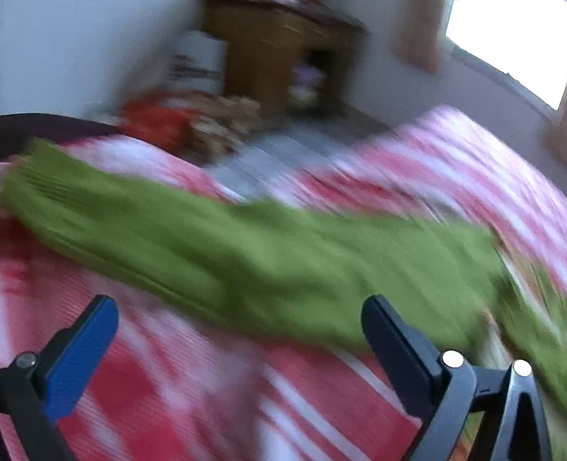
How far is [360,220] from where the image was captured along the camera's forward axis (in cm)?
24.6

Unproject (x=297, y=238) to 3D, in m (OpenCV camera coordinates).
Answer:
(0.010, 0.006, 0.207)

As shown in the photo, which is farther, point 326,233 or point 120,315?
point 326,233

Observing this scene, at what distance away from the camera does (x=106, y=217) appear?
157mm

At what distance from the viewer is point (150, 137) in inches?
47.55

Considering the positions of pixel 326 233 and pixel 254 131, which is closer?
pixel 326 233

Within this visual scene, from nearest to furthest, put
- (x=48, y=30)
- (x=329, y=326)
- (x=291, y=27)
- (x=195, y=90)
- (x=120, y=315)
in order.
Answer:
(x=120, y=315)
(x=329, y=326)
(x=48, y=30)
(x=291, y=27)
(x=195, y=90)

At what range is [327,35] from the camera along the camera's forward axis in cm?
147.5

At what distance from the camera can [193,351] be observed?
13.7 centimetres

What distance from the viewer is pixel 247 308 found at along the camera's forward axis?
16.0 centimetres

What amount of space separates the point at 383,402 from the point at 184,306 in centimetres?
12.9

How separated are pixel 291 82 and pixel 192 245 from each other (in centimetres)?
157.3

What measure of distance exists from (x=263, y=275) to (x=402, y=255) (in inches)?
4.76

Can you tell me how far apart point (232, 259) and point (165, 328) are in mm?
55

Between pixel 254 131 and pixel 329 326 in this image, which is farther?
pixel 254 131

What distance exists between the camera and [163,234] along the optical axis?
0.539 ft

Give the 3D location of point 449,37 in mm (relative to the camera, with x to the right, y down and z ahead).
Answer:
(1225, -1279, 1461)

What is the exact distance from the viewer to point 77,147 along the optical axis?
7.41 inches

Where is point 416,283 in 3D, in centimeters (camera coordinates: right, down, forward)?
(10.1, 4.0, 20.3)

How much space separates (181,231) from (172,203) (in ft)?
0.083

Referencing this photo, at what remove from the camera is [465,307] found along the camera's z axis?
0.192 meters

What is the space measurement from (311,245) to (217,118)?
4.244 ft

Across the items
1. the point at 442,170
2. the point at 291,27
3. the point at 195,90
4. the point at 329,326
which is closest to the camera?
the point at 329,326
